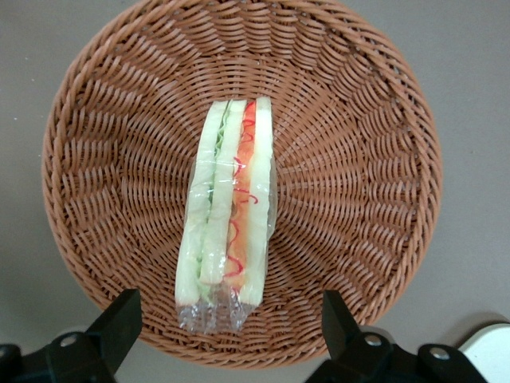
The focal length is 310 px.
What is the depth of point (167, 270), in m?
0.287
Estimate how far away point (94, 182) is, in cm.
25.3
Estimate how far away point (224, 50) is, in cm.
24.5
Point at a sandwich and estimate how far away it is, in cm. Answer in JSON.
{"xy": [227, 231], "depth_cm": 17.5}
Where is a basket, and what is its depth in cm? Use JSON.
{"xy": [358, 159], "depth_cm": 25.7}
